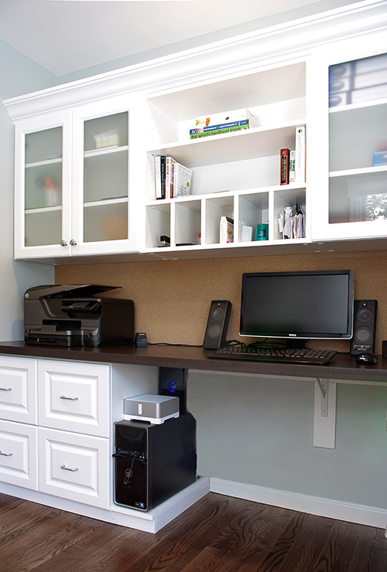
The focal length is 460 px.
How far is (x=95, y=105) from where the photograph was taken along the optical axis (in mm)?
2494

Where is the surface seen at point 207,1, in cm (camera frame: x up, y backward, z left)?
(150, -239, -8)

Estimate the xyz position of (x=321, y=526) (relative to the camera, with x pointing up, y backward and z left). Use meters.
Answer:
(-1.10, -2.08, -0.59)

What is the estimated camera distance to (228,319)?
2393 millimetres

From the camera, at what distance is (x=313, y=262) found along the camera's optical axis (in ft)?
7.38

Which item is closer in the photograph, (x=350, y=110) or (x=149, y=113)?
(x=350, y=110)

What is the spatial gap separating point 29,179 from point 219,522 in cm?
216

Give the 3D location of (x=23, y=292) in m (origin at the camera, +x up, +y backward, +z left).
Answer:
(-0.04, -2.86, 1.07)

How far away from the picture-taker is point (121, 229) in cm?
239

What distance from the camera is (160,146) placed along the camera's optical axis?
90.4 inches

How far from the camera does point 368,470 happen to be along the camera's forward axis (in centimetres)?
210

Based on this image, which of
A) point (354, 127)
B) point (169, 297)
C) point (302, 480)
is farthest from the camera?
point (169, 297)

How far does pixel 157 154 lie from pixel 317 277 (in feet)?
3.40

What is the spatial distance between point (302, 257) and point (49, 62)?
217cm

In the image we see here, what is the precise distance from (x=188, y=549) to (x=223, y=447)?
0.63 meters

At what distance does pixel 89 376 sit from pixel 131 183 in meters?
0.99

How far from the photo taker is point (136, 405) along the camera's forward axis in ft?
7.06

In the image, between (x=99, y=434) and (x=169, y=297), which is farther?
(x=169, y=297)

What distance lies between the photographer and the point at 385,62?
1825 millimetres

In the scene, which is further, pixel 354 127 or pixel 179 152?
pixel 179 152

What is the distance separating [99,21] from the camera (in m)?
2.58

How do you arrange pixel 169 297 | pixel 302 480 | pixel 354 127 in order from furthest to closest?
pixel 169 297 > pixel 302 480 > pixel 354 127

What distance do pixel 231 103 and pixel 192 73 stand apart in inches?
11.1
